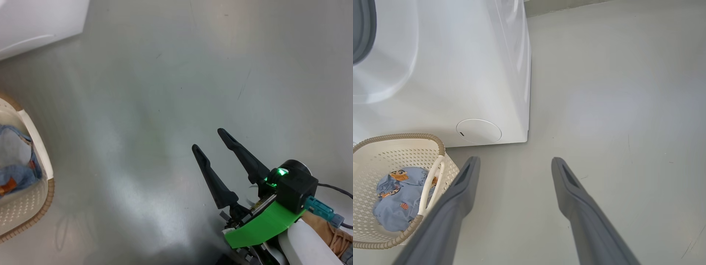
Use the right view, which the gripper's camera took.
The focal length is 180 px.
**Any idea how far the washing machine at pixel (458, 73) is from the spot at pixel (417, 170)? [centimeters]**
31.9 centimeters

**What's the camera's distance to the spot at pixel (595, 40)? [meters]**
0.681 meters

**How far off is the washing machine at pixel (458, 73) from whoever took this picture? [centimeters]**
27.7 centimeters

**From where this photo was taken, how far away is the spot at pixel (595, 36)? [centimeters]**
69.0 centimeters

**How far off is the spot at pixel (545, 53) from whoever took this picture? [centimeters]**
68.2 centimeters

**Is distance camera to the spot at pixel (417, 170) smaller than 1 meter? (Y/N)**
Y

